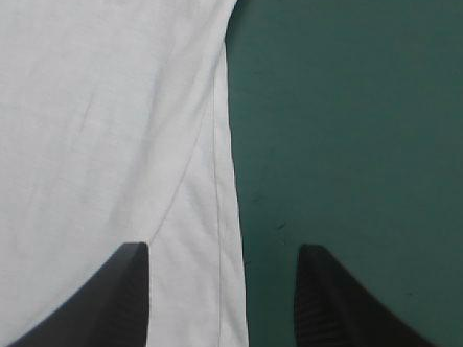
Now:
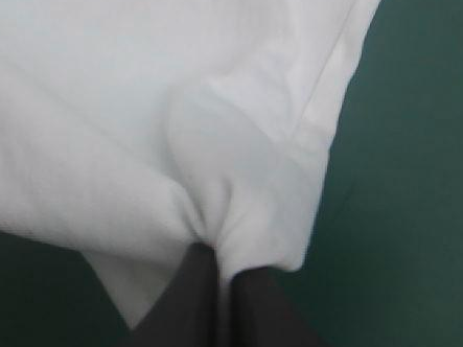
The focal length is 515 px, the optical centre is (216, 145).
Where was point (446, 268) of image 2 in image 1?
[293, 29]
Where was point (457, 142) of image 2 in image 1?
out of view
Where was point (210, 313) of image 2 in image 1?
on the gripper
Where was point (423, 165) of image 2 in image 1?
out of view
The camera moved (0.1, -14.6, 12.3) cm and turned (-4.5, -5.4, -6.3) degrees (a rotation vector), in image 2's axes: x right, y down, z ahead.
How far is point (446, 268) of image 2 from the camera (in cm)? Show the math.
Same point in image 1: (293, 29)
Lens distortion: small
Corrected for the turn = (293, 29) rotated by (4.5, 5.4, 6.3) degrees = (361, -5)
Parallax in y = -5 - 268 = -273 px
Pixels from centre = -5 - 145 = -150 px
Depth = (focal length * move down - pixels from centre * move ahead) / parallax = (515 * (-14.6) - (-150) * 12.3) / (-273) = (-7519 - (-1845)) / (-273) = -5674 / (-273) = 20.8 cm
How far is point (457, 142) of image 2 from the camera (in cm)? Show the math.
Same point in image 1: out of view, so can't triangulate
Depth: about 21.9 cm
